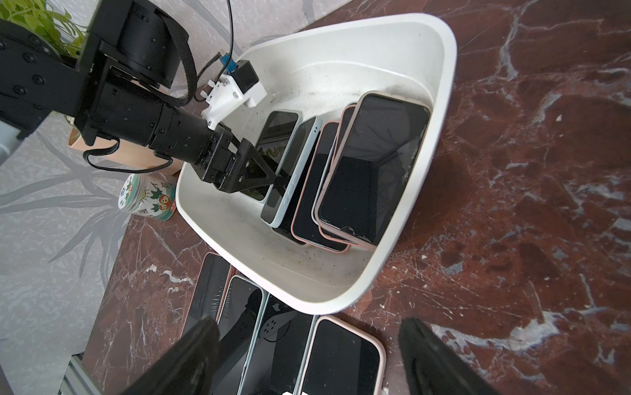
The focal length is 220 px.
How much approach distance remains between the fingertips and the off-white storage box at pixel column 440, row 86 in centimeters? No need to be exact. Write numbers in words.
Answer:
thirteen centimetres
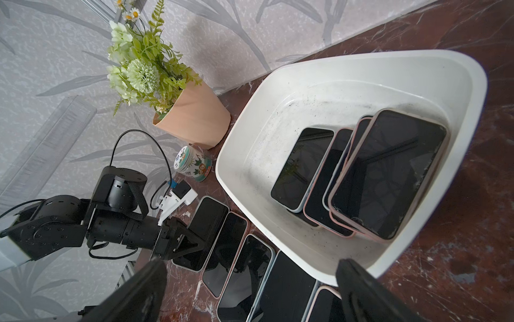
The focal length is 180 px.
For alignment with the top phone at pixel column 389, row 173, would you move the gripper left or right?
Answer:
right
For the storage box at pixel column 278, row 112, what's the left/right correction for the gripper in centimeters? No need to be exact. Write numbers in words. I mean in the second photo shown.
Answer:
right by seven centimetres
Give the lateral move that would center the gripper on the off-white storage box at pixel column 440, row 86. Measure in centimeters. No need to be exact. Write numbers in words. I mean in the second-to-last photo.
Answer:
right by ten centimetres
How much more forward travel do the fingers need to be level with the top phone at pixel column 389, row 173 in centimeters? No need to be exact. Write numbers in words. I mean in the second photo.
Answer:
thirteen centimetres
